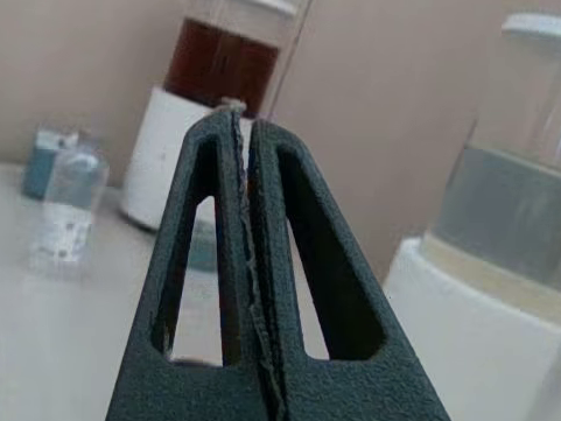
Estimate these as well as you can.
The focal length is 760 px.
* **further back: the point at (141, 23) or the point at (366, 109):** point at (366, 109)
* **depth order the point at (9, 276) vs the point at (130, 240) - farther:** point at (130, 240)
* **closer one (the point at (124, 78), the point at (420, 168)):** point at (124, 78)
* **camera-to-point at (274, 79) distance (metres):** 1.62
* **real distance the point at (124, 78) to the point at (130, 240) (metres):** 0.42
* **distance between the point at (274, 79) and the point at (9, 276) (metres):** 0.86
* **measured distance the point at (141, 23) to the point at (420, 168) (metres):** 0.75
